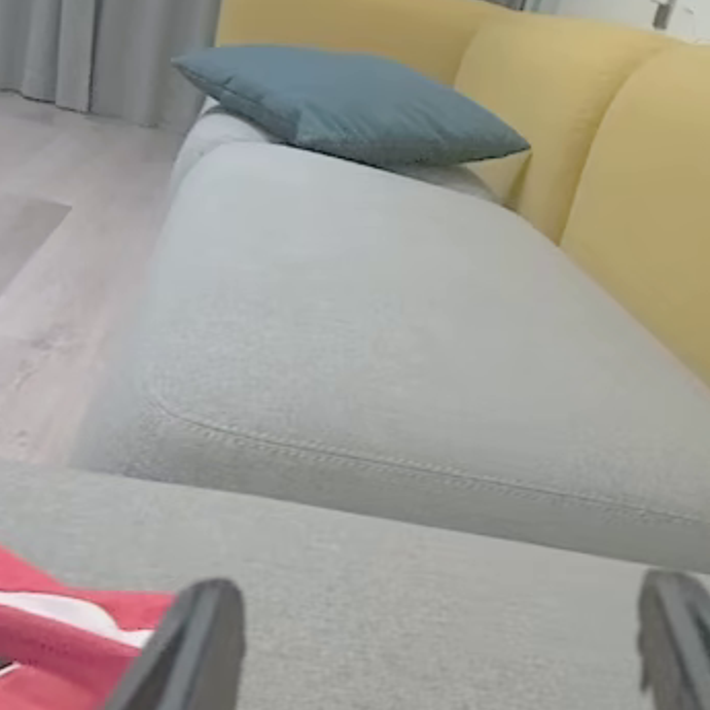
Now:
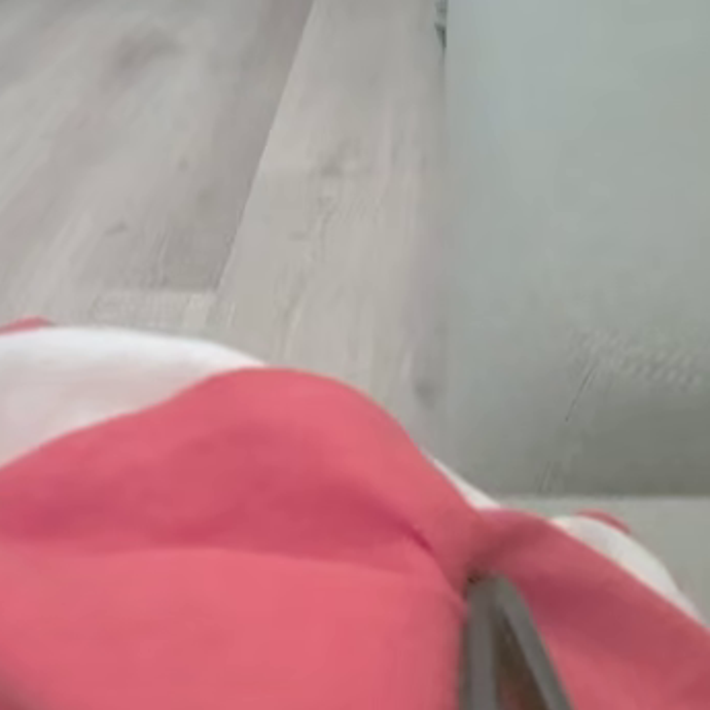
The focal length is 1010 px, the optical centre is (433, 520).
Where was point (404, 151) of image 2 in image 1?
[113, 342]
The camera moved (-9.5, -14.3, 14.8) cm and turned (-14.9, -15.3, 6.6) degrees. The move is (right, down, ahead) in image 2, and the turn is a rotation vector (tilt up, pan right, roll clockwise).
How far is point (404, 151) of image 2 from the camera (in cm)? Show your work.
In image 1: (113, 342)
Lens distortion: small
Without the rotation = (113, 342) rotated by (14.9, 15.3, -6.6) degrees = (346, 93)
Shift in x = 346 − 404 = -58 px
Pixels from centre = 346 − 433 = -87 px
Depth = (focal length × move right − pixels from centre × move ahead) / shift = (1010 × (-9.5) − (-87) × 14.8) / (-58) = (-9595 − (-1287.6)) / (-58) = -8307.4 / (-58) = 143.2 cm
